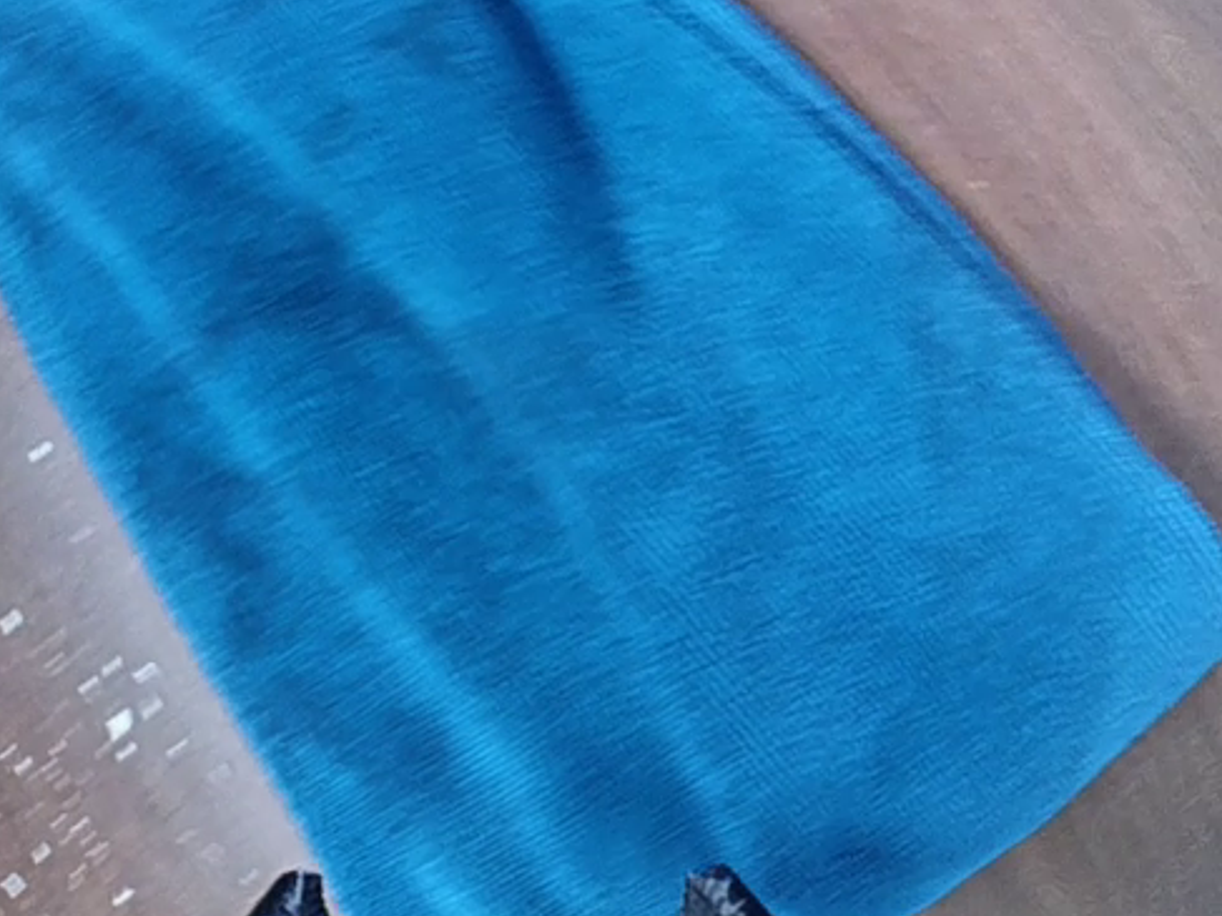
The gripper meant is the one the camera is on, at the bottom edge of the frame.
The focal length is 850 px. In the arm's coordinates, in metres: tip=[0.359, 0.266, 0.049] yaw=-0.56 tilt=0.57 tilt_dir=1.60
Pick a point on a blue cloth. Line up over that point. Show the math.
Blue cloth: at (616, 493)
Going straight down, the gripper lands at: (557, 844)
Error right in the image ~ 0.009 m
Error up in the image ~ 0.050 m
Image right, in the arm's axes = (cos(yaw), sin(yaw)) = (cos(-0.56), sin(-0.56)) = (0.847, -0.531)
Image up, in the arm's axes = (-sin(yaw), cos(yaw)) = (0.531, 0.847)
Move = error right * image right + error up * image up = 0.009 * (0.847, -0.531) + 0.050 * (0.531, 0.847) = (0.034, 0.038) m
Goal = tip + move = (0.359, 0.266) + (0.034, 0.038) = (0.393, 0.304) m
Distance to move = sqrt(0.034**2 + 0.038**2) = 0.051 m
Lined up before moving (within 0.02 m)? 0.051 >= 0.02, so no
